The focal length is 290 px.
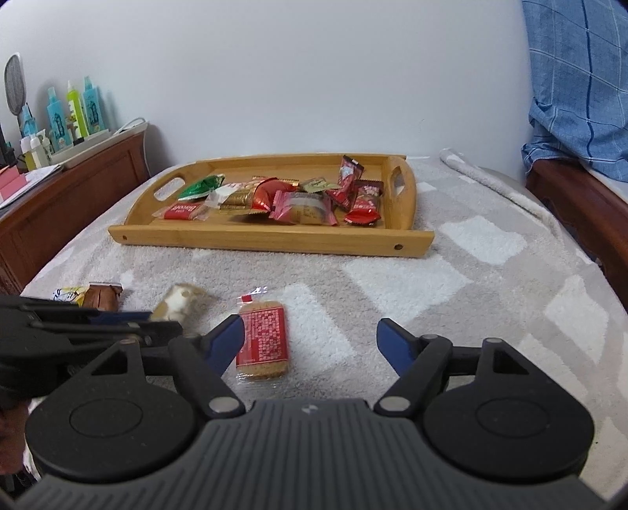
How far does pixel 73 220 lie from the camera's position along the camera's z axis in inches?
18.26

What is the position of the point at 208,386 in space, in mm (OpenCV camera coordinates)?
(-25, 34, 63)

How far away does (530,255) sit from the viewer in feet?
0.829

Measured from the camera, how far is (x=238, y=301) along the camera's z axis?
0.239 meters

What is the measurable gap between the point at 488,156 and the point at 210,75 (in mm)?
694

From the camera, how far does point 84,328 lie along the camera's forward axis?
0.364ft

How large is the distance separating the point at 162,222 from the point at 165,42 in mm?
557

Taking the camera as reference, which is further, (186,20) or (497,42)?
(186,20)

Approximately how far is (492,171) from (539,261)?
1.286ft

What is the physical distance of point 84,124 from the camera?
22.21 inches

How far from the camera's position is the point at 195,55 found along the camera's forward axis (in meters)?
0.560

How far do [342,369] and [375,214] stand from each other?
0.557 feet

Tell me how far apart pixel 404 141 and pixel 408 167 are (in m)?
0.305

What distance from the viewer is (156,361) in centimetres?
7.8

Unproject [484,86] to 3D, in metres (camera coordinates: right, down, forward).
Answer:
(0.380, -0.356, 0.483)

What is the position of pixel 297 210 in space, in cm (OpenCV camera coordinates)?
(-1.4, -4.0, 30.0)

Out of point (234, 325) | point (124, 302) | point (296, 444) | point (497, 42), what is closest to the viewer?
point (296, 444)

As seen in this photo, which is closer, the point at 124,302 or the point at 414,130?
the point at 124,302

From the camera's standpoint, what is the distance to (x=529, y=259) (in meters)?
0.249

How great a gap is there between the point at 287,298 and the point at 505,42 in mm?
677

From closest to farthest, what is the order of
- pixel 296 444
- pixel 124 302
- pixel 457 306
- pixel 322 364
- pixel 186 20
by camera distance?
pixel 296 444
pixel 322 364
pixel 457 306
pixel 124 302
pixel 186 20

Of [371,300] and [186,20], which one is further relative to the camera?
[186,20]

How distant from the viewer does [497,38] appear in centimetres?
40.5
